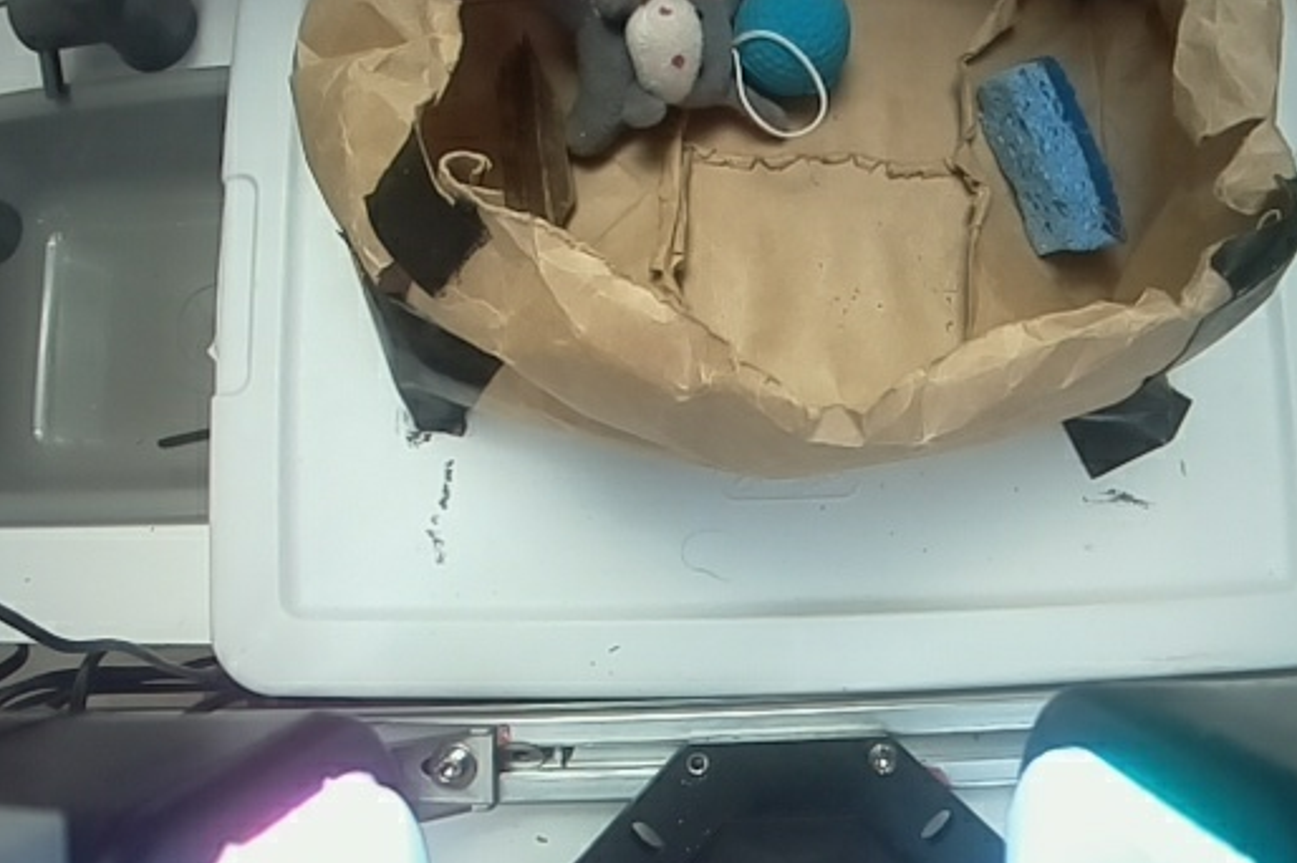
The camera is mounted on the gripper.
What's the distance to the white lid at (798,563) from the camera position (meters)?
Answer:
0.289
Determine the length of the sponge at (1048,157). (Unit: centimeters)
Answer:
6.7
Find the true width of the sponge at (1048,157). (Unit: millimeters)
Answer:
30
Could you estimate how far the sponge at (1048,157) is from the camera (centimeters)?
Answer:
27.2
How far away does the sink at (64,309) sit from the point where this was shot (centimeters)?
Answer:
35.0
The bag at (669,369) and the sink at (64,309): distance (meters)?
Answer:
0.329
